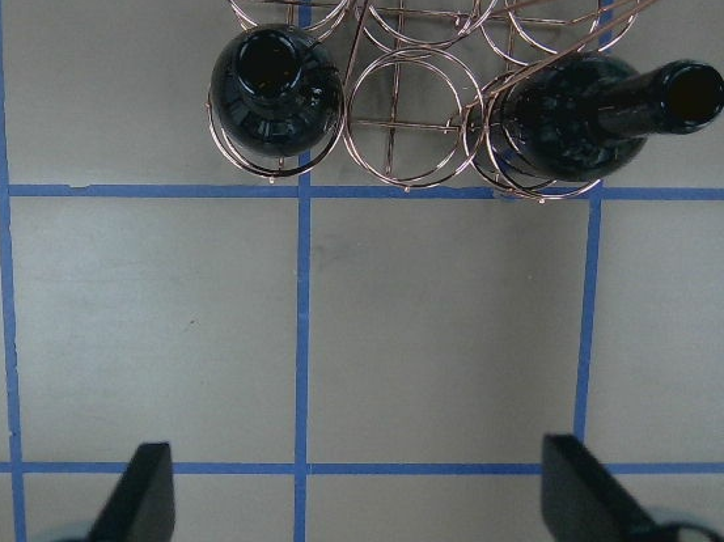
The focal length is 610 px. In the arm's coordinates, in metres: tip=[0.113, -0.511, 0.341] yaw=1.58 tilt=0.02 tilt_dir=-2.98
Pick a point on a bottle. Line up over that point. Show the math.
Bottle: at (276, 87)
Where the gripper would land: (325, 269)
Offset right in the picture ≈ -0.023 m
Offset up in the picture ≈ 0.108 m
Picture right, in the arm's axes = (cos(yaw), sin(yaw)) = (cos(1.58), sin(1.58)) = (-0.009, 1.000)
Picture up, in the arm's axes = (-sin(yaw), cos(yaw)) = (-1.000, -0.009)
Move = offset right × picture right + offset up × picture up = -0.023 × (-0.009, 1.000) + 0.108 × (-1.000, -0.009) = (-0.108, -0.024) m
New position = tip + move = (0.113, -0.511) + (-0.108, -0.024) = (0.005, -0.535) m
Distance to move = √((-0.108)² + (-0.024)²) = 0.111 m
Lined up already (within 0.02 m)? 0.111 ≥ 0.02, so no
